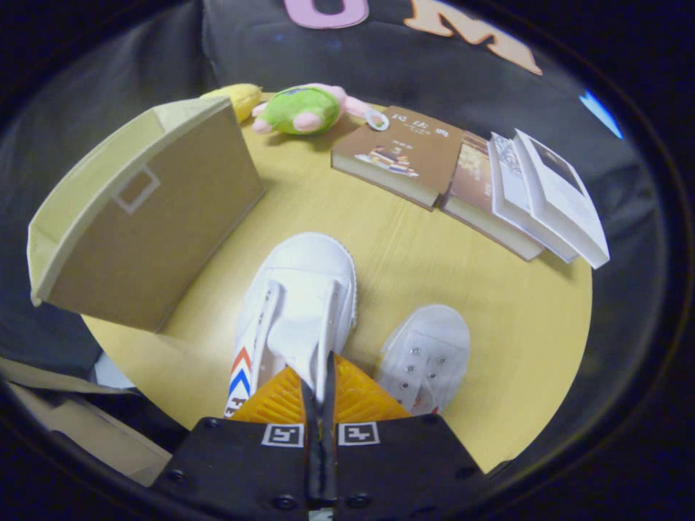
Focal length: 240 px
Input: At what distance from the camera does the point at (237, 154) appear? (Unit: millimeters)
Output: 227 mm
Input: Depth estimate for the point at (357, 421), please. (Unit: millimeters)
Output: 74 mm
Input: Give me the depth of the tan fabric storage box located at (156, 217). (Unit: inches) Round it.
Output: 6 in
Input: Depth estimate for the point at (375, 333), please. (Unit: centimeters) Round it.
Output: 24 cm
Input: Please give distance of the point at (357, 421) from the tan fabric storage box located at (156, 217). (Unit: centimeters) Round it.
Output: 23 cm
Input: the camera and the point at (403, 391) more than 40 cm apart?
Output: No
